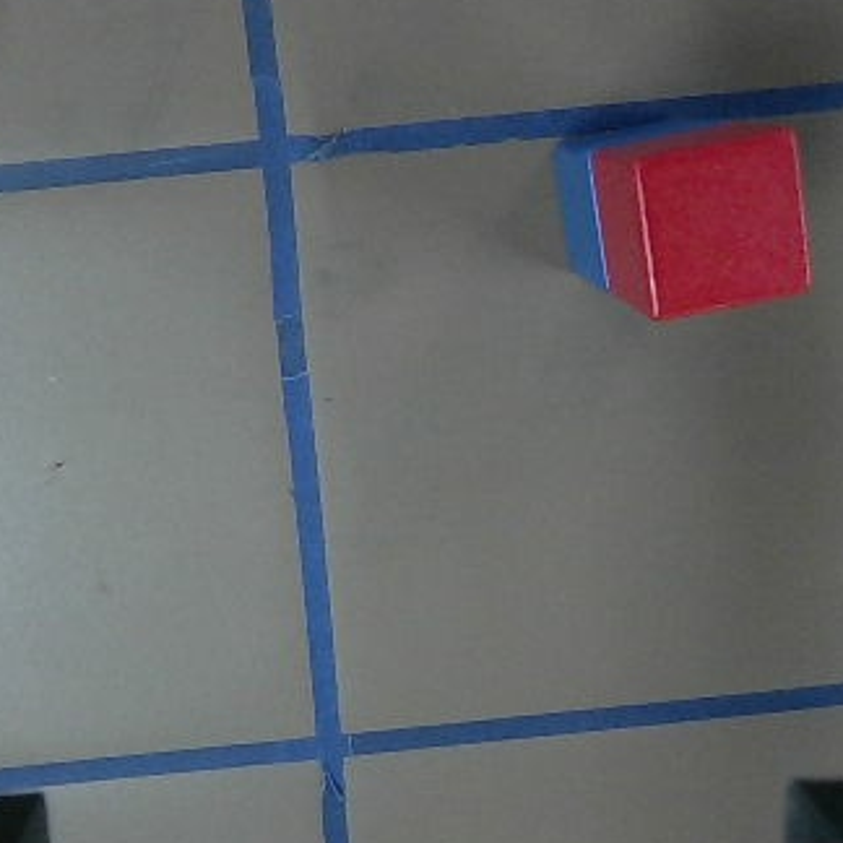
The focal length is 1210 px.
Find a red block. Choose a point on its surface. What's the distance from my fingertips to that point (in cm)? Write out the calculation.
Where the fingertips would meet: pixel (409, 813), depth: about 16.0 cm
Red block: pixel (698, 206), depth: about 35.1 cm
Ahead = object depth - fingertip depth = 35.1 - 16.0 = 19.1 cm
Right of the fingertips: about 9.8 cm
Down from the fingertips: about -10.7 cm
Total distance = sqrt(ahead^2 + right^2 + down^2) = sqrt(19.1^2 + 9.8^2 + (-10.7)^2) = 24.0 cm
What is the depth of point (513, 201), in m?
0.447
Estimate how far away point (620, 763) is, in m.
0.500
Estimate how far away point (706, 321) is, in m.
0.459
